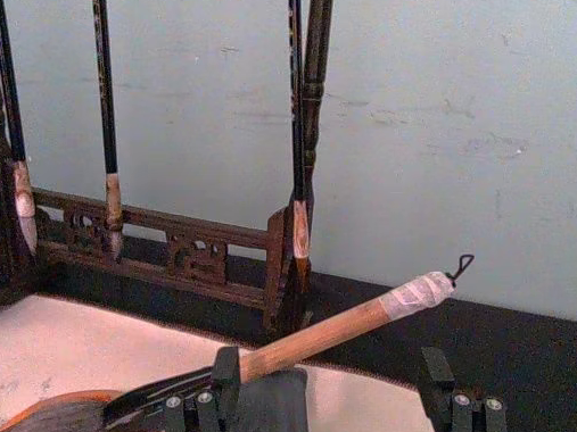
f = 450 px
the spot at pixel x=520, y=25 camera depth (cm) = 35.5
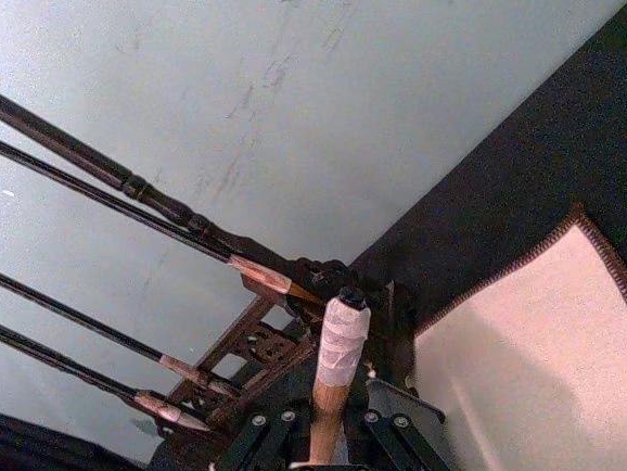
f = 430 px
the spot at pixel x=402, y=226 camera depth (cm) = 39.7
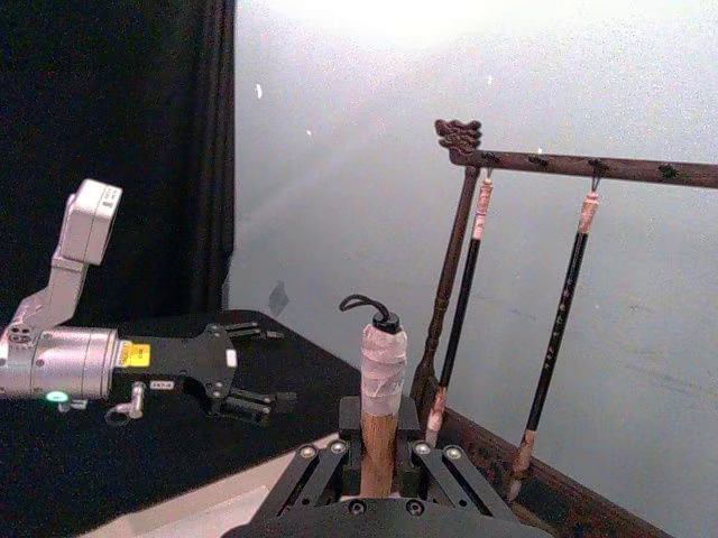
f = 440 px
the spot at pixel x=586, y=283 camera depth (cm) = 46.5
